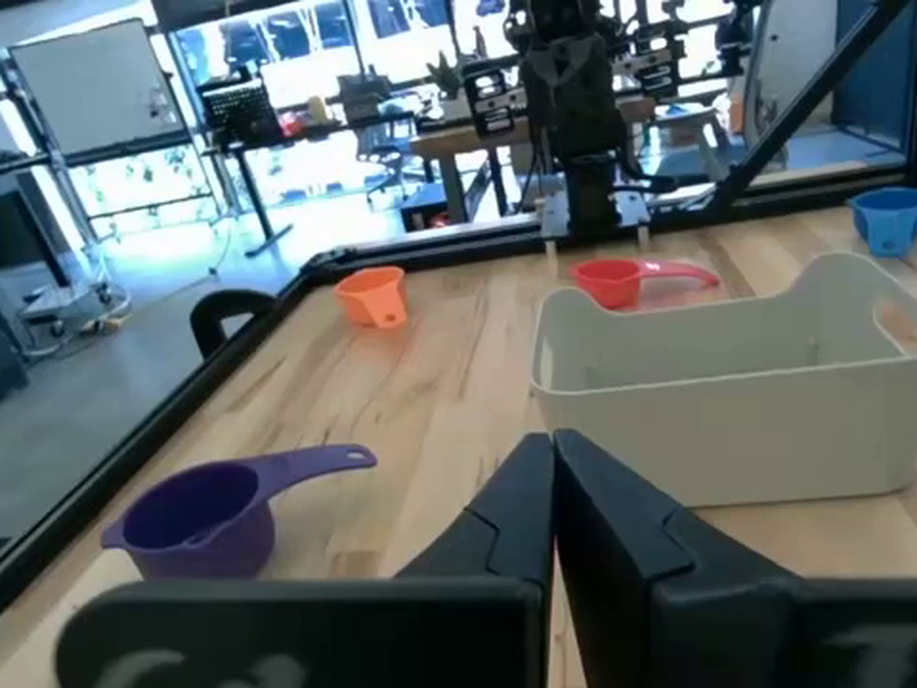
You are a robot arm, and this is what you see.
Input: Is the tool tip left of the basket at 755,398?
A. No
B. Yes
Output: B
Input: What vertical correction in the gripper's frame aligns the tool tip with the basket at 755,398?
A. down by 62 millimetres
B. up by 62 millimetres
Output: A
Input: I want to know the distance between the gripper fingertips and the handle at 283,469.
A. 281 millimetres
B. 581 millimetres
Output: A
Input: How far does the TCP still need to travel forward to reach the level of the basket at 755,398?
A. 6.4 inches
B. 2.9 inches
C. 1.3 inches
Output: A
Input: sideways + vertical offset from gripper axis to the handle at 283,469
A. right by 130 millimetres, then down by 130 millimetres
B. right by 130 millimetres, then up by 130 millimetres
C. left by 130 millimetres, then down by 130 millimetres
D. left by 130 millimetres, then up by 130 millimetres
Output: C
